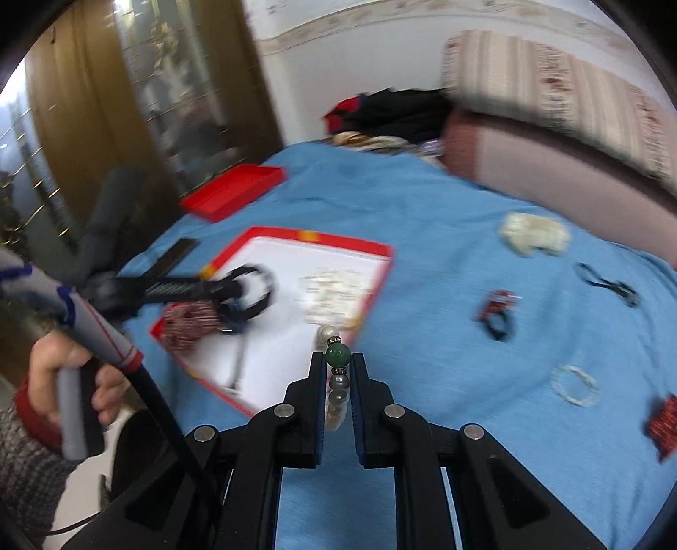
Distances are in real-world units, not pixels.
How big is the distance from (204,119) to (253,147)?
0.950 ft

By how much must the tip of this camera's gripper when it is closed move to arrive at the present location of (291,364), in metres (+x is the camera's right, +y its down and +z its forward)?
(-0.048, 0.042, 0.143)

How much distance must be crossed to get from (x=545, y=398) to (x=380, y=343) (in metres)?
0.200

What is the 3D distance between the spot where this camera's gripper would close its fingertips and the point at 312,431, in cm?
5.9

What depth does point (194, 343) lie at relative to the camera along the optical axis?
0.310 m

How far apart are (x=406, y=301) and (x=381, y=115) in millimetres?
645

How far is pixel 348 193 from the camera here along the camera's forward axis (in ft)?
1.681

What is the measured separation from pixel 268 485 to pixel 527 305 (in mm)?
342

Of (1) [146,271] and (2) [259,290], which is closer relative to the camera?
(2) [259,290]

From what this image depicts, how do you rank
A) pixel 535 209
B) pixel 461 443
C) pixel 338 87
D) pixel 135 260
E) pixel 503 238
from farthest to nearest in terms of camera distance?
pixel 338 87, pixel 135 260, pixel 535 209, pixel 503 238, pixel 461 443

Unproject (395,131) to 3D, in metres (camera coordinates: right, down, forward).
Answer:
(0.171, -0.450, 0.615)

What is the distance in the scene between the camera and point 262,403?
0.245 m

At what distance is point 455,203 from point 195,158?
0.982m

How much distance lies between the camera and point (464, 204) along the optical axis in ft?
1.430

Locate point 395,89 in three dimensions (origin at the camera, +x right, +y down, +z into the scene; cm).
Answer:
(21.4, -71.3, 69.0)

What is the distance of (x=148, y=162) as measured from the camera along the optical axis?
0.708 m

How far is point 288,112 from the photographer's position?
1036 millimetres

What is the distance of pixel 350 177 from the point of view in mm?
566

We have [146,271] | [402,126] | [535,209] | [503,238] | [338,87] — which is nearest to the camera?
[503,238]

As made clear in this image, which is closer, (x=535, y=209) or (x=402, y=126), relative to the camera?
(x=535, y=209)

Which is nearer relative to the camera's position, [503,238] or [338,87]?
[503,238]

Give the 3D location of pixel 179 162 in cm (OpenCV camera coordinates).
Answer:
(-61.8, -51.7, 81.2)

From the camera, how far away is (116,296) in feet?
0.357

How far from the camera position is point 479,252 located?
1.116ft

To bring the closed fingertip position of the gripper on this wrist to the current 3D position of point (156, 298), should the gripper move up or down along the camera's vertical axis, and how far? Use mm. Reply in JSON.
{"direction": "up", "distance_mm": 32}

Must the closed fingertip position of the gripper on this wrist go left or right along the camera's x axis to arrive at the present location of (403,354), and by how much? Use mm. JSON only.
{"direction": "right", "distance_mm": 71}

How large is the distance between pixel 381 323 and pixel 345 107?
860mm
